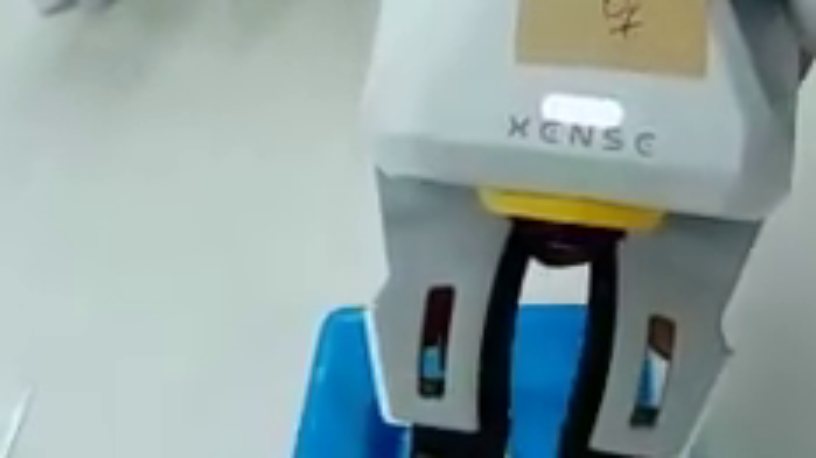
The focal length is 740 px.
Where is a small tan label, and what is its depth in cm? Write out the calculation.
Pixel: (590, 15)
Endpoints: (521, 9), (706, 24)
Size in pixels = √((706 - 521)² + (24 - 9)²) = 186 px
True size ≈ 2.5 cm
Distance = focal length × true size / size in pixels = 740 × 2.5 / 186 = 9.9 cm
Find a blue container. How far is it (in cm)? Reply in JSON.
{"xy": [348, 456], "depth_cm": 26.9}
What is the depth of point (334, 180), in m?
0.401
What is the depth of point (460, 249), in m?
0.163
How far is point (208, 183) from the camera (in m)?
0.412
